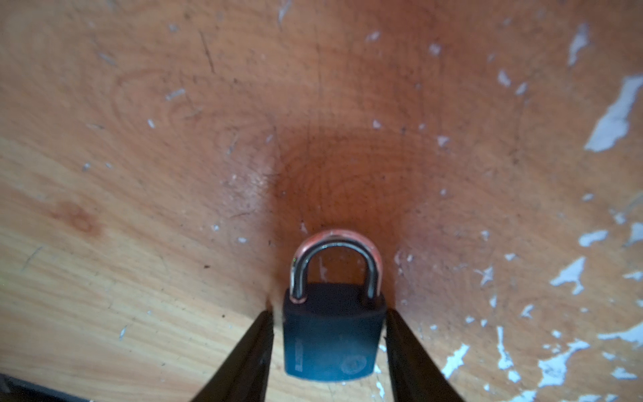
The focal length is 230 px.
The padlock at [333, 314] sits 19 millimeters from the gripper's fingertips.
